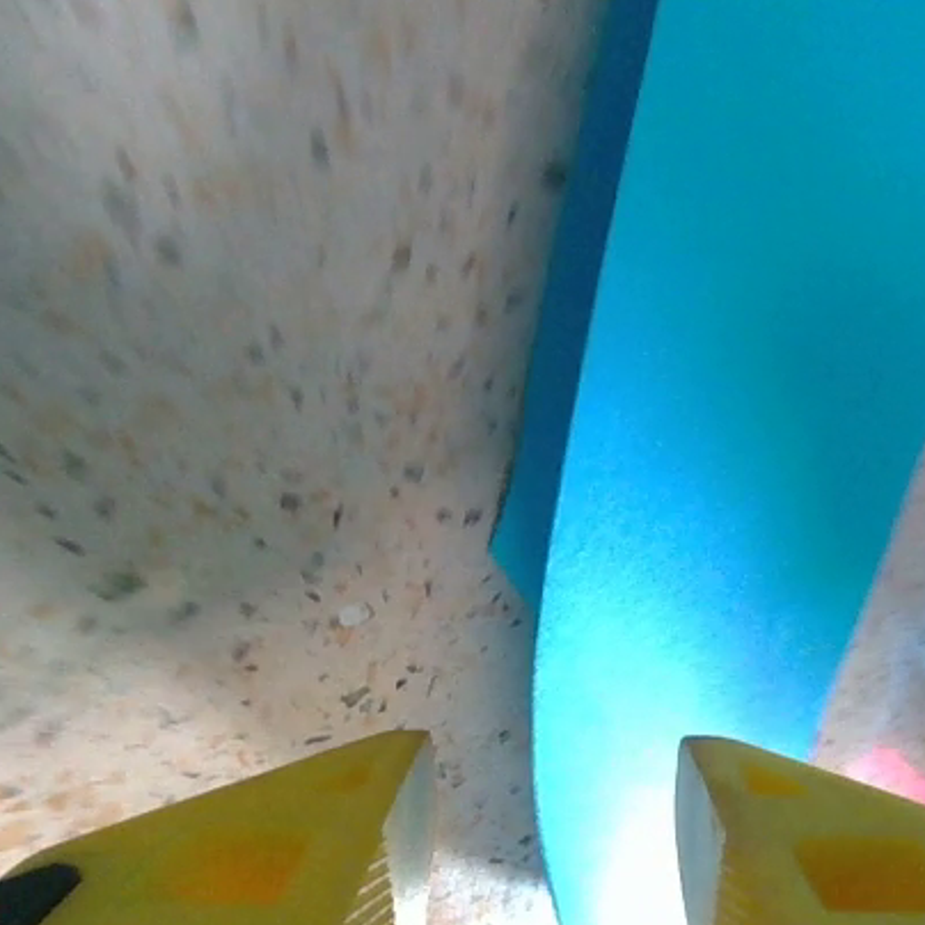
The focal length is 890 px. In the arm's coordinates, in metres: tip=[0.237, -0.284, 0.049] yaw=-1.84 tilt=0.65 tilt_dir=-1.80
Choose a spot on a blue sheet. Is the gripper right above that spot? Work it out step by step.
Blue sheet: pixel (850, 72)
Going straight down, the gripper lands at: (383, 608)
Error right in the image ≈ 0.075 m
Error up in the image ≈ 0.065 m
Image right, in the arm's axes = (cos(yaw), sin(yaw)) = (cos(-1.84), sin(-1.84)) = (-0.266, -0.964)
Image up, in the arm's axes = (-sin(yaw), cos(yaw)) = (0.964, -0.266)
Move = error right * image right + error up * image up = 0.075 * (-0.266, -0.964) + 0.065 * (0.964, -0.266) = (0.043, -0.090) m
New position = tip + move = (0.237, -0.284) + (0.043, -0.090) = (0.280, -0.374) m
Distance to move = sqrt(0.043^2 + (-0.090)^2) = 0.100 m
Lined up (within 0.02 m)? 0.100 >= 0.02, so no
